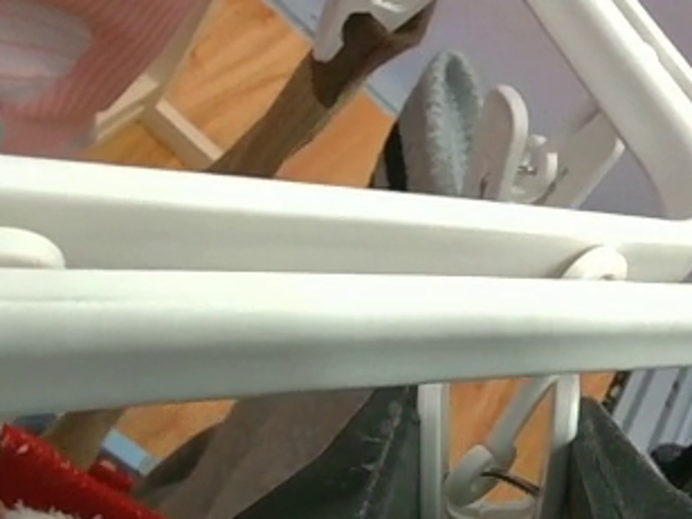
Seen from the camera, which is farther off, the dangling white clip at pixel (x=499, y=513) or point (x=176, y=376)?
It's the dangling white clip at pixel (x=499, y=513).
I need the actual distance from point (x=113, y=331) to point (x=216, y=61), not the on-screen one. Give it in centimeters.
They're about 72.6 centimeters apart.
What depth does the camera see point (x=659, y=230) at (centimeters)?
It's 12.6 centimeters away.
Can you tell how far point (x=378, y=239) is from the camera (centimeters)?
Looks like 10.4 centimeters.
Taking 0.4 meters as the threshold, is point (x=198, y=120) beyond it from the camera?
yes
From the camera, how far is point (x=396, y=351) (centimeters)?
9.6 centimeters, roughly.
